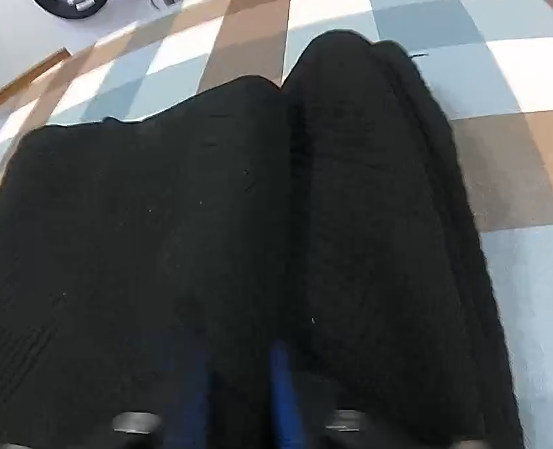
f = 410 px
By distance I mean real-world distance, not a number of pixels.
> Could you work out the distance between the spot at (305, 165) and the spot at (338, 234)? Round it.
Approx. 0.04 m
> Quick one: depth of the spot at (329, 144)? Round it.
Approx. 0.17 m
> What is the true 3D distance from the spot at (392, 310) to the spot at (552, 408)? Round it.
Approx. 0.07 m
> i need the depth for the spot at (305, 165)
Round it.
Approx. 0.17 m
